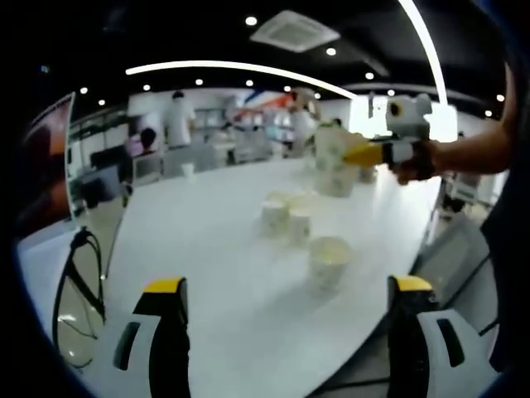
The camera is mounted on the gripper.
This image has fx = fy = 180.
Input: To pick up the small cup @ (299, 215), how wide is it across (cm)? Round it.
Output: 4 centimetres.
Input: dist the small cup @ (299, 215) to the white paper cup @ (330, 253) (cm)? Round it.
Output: 12 centimetres.
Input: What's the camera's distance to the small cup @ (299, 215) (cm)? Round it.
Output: 37 centimetres.
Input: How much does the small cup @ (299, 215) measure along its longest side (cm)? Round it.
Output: 8 centimetres.
